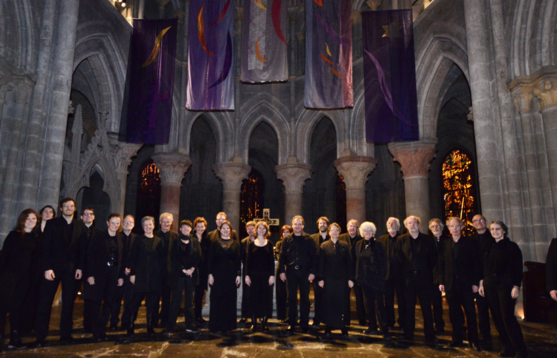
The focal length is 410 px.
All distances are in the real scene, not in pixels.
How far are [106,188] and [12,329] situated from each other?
6.60 meters

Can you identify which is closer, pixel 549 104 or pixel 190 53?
pixel 549 104

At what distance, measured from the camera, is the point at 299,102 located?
14958 mm

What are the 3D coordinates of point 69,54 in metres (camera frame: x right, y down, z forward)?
(-4.25, -2.53, 8.24)

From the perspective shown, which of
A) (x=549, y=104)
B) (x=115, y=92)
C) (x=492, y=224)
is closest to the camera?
(x=492, y=224)

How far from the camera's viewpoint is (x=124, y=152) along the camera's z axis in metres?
11.3

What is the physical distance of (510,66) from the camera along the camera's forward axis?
7.61 m

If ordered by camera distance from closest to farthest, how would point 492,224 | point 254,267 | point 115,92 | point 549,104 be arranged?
point 492,224, point 254,267, point 549,104, point 115,92

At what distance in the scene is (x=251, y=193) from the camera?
1946 centimetres

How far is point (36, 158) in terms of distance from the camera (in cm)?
773

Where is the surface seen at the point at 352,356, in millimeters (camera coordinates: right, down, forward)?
(756, 1823, 4191)

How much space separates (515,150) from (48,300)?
769 cm

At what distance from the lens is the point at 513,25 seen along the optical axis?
25.1 feet

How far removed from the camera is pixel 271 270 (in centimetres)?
560

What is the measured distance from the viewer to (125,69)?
1163cm

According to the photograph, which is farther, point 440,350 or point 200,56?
point 200,56

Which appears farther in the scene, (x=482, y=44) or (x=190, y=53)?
(x=190, y=53)

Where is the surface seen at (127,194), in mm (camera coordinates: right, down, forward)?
(-6460, 648, 17485)

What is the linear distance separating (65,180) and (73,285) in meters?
5.24

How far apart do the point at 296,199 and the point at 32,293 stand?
10373 millimetres

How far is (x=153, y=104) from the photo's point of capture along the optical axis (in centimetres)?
1085

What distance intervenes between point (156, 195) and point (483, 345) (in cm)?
1553

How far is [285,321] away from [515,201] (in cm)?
460
